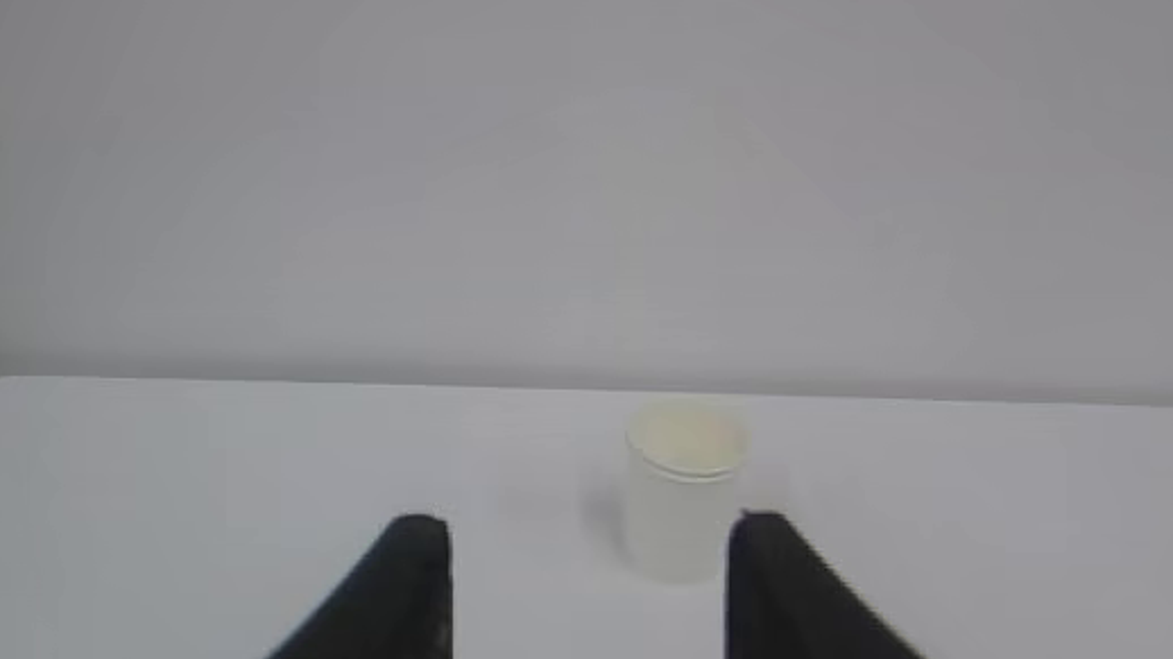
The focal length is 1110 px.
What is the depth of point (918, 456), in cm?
74.4
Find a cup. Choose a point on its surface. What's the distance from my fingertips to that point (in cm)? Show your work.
Where the fingertips would meet: at (591, 596), depth ≈ 12.0 cm
Cup: at (685, 442), depth ≈ 62.5 cm
Ahead = object depth − fingertip depth = 62.5 − 12.0 = 50.5 cm
Right of the fingertips ≈ 6.2 cm
Down from the fingertips ≈ 4.7 cm
Distance = √(ahead² + right² + down²) = √(50.5² + 6.2² + 4.7²) = 51.1 cm
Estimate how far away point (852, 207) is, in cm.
74.8
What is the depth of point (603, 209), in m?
0.738
